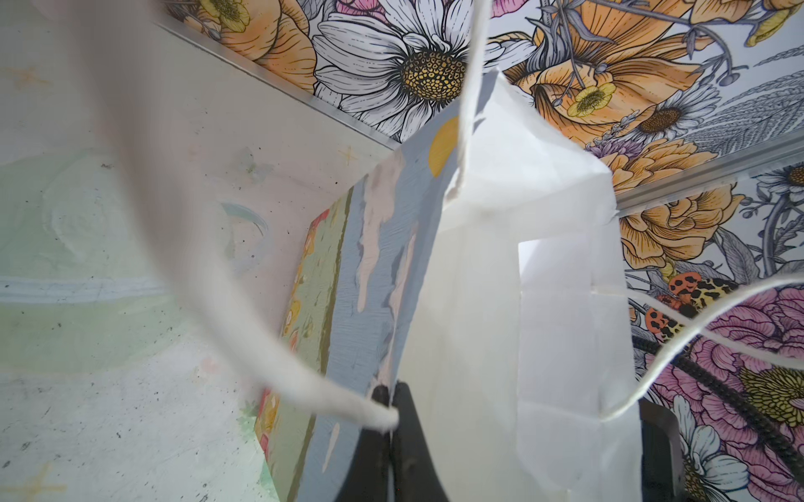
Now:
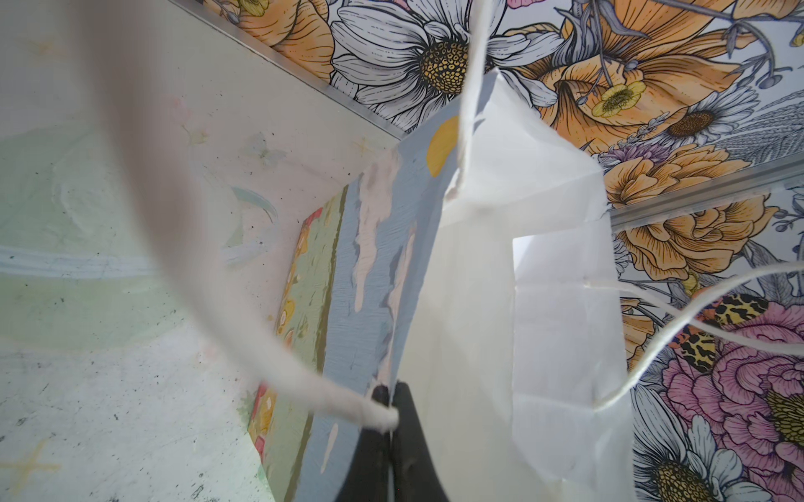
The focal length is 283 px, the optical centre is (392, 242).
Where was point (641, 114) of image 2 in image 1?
[613, 113]
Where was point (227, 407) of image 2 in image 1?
[227, 418]
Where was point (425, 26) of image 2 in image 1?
[403, 38]
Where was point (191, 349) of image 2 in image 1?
[189, 365]
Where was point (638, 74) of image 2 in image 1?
[608, 76]
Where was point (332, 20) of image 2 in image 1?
[313, 34]
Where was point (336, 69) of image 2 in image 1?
[320, 80]
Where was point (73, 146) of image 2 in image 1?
[61, 172]
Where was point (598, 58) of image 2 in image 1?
[570, 62]
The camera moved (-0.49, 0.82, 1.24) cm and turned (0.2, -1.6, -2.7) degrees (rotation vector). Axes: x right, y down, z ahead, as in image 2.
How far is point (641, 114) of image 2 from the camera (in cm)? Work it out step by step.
In image 1: (613, 113)
Lens distortion: small, but non-square pixels can throw off triangulation
Depth by eye ≈ 44.8 cm
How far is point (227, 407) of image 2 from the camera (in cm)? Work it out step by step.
In image 1: (227, 418)
Lens distortion: small, but non-square pixels can throw off triangulation
Depth by eye ≈ 26.7 cm
